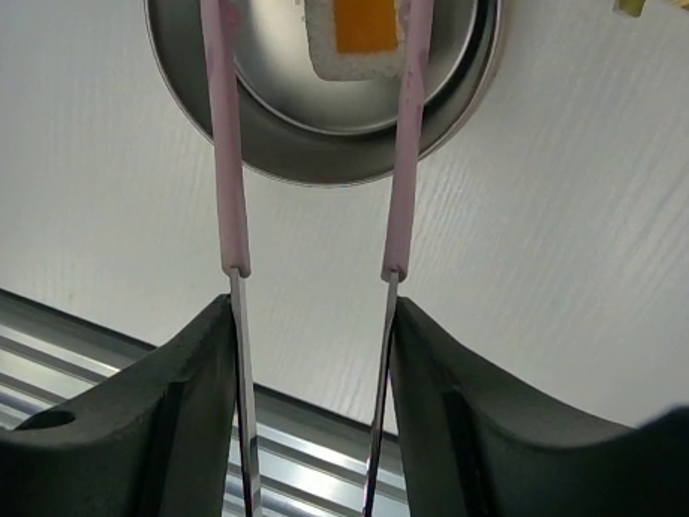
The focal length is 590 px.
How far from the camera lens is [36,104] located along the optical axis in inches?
10.28

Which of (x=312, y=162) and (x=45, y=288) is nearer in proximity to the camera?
(x=312, y=162)

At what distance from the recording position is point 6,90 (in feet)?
0.855

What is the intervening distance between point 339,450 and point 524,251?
0.153m

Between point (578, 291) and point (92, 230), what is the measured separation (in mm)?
232

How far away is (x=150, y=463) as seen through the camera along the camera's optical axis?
0.070 meters

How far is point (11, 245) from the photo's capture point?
303mm

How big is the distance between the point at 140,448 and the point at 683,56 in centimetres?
22.1

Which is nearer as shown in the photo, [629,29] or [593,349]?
[629,29]

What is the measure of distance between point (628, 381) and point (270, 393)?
176 millimetres

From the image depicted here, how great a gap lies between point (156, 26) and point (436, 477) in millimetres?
158

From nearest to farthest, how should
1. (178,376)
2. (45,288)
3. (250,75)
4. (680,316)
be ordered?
1. (178,376)
2. (250,75)
3. (680,316)
4. (45,288)

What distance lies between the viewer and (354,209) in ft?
0.846

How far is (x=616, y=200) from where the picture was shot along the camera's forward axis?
0.236 m

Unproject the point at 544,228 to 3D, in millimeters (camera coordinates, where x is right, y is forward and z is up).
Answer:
(83, 246, 13)

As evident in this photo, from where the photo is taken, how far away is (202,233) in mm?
278

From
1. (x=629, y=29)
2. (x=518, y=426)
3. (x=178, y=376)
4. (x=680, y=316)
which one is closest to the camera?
(x=518, y=426)

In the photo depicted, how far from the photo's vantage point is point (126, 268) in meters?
0.297

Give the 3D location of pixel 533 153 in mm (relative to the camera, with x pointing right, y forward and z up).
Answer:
(75, 232, 42)

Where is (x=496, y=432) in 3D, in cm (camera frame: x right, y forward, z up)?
(1.6, 6.5, -1.9)

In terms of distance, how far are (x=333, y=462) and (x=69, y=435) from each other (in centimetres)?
28.5

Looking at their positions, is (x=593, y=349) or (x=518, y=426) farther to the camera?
(x=593, y=349)

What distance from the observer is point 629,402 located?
27.8 centimetres
